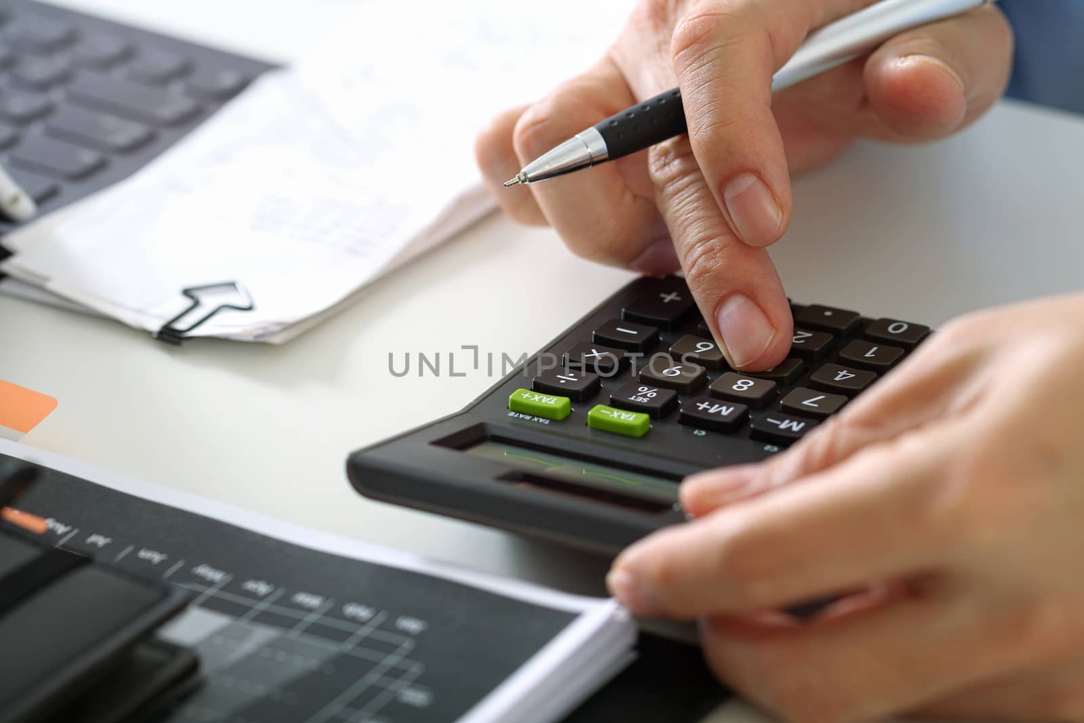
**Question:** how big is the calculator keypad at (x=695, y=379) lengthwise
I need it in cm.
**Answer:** 8.1

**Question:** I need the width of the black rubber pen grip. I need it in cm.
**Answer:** 1.0

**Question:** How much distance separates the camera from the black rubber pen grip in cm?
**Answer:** 39.2

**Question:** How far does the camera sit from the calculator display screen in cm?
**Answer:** 32.7

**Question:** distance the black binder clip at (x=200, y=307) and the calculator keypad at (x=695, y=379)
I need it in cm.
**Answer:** 13.6

